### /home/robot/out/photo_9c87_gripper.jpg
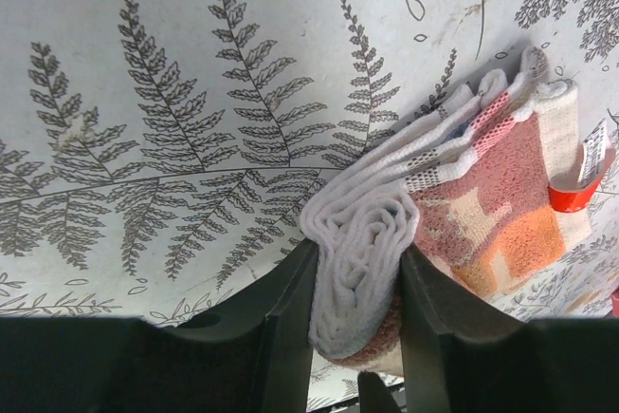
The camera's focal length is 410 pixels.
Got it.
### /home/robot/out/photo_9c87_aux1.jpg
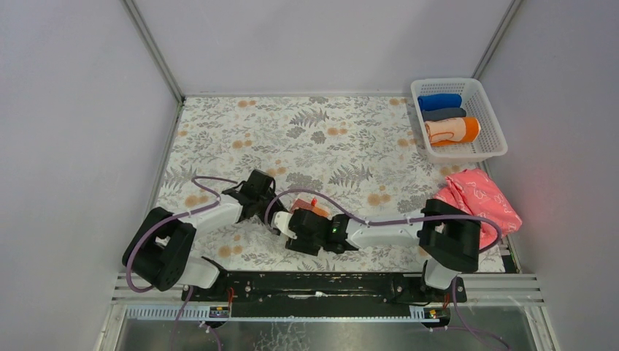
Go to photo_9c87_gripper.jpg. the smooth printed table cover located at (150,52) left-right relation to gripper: left
